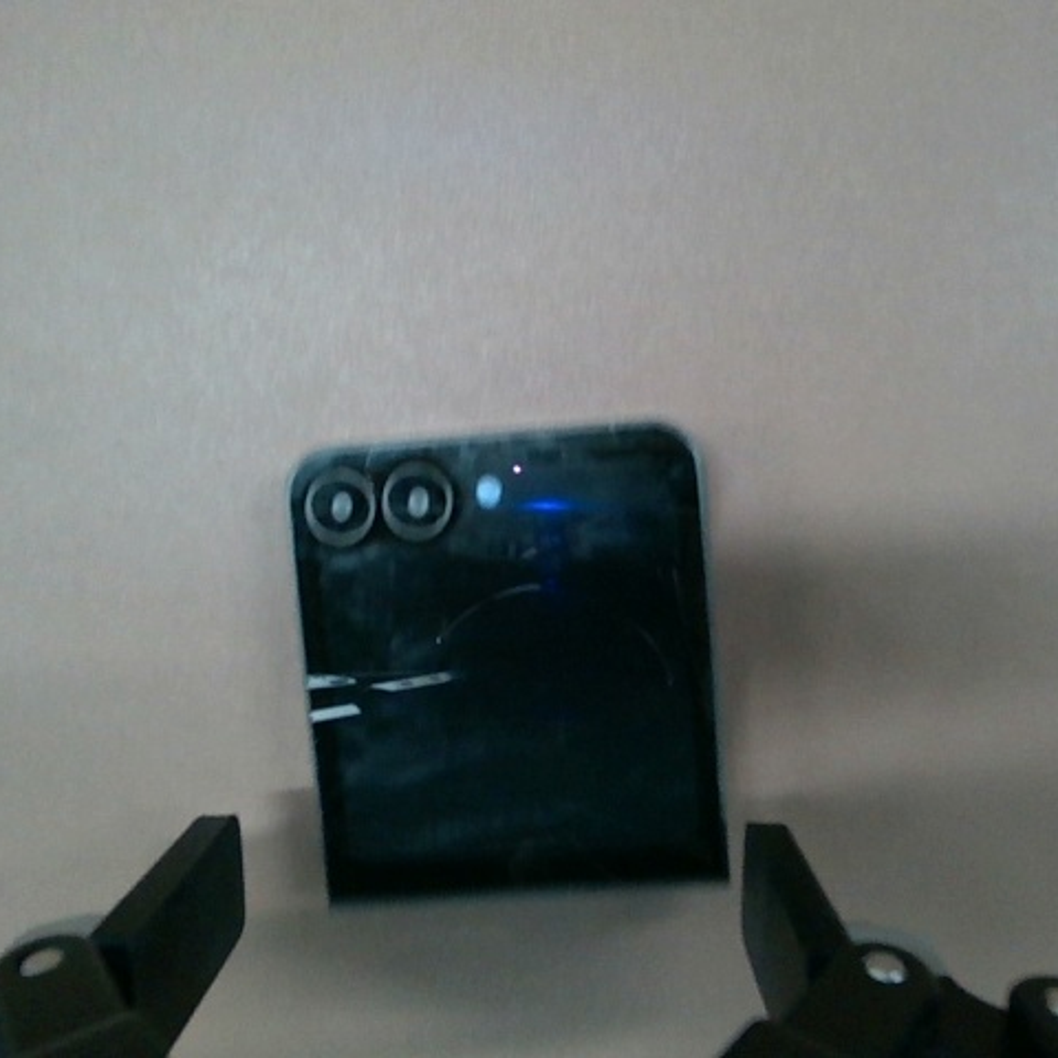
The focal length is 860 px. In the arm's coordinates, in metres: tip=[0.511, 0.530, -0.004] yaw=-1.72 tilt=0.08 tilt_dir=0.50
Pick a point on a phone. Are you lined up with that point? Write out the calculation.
Phone: pixel (510, 664)
Where the gripper would land: (500, 842)
Offset right in the picture ~ 0.003 m
Offset up in the picture ~ 0.037 m
Picture right, in the arm's axes = (cos(yaw), sin(yaw)) = (cos(-1.72), sin(-1.72)) = (-0.149, -0.989)
Picture up, in the arm's axes = (-sin(yaw), cos(yaw)) = (0.989, -0.149)
Move = offset right * picture right + offset up * picture up = 0.003 * (-0.149, -0.989) + 0.037 * (0.989, -0.149) = (0.036, -0.008) m
Goal = tip + move = (0.511, 0.530) + (0.036, -0.008) = (0.547, 0.522) m
Length of the move = sqrt(0.036**2 + (-0.008)**2) = 0.037 m
Lined up (within 0.02 m)? 0.037 >= 0.02, so no
